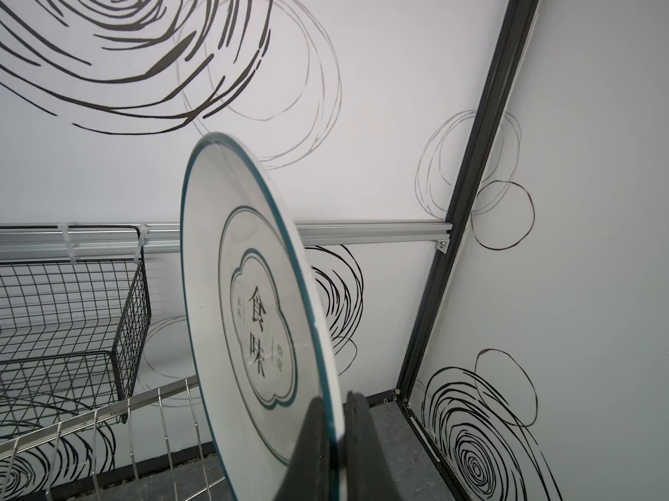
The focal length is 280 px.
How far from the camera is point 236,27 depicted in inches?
12.78

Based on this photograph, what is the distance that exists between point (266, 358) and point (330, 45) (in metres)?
0.38

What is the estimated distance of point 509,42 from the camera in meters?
0.44

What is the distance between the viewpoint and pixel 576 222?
38.6 cm

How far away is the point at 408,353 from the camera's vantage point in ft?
2.27

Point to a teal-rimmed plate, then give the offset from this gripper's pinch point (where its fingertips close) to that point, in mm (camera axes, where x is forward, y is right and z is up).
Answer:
(247, 303), offset (66, -49, 22)

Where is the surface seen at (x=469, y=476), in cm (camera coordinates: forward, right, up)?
(56.6, 27.3, -43.0)

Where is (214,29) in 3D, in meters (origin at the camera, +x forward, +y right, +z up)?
(0.318, -0.137, 0.236)

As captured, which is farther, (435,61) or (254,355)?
(435,61)

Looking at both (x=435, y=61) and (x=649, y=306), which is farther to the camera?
(x=435, y=61)

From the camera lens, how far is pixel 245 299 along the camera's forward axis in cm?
16.2

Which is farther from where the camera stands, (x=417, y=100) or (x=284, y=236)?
(x=417, y=100)

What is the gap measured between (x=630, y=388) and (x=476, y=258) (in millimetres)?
259

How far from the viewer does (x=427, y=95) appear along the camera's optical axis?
44.5cm

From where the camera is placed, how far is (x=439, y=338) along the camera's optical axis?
25.00 inches

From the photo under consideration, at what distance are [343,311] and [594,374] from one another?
15.26 inches

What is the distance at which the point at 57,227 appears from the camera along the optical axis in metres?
0.31

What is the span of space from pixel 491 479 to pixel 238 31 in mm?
782
